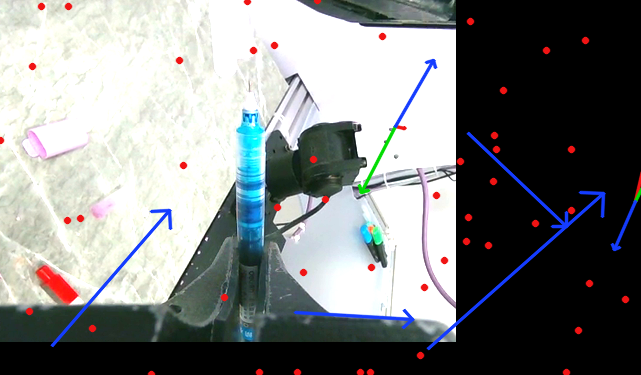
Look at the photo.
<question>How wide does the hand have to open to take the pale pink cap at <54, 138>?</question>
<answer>About 1.0 inches.</answer>
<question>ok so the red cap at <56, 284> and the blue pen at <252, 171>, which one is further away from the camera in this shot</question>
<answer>The red cap.</answer>
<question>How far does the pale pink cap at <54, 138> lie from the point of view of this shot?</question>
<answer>About 10.6 inches.</answer>
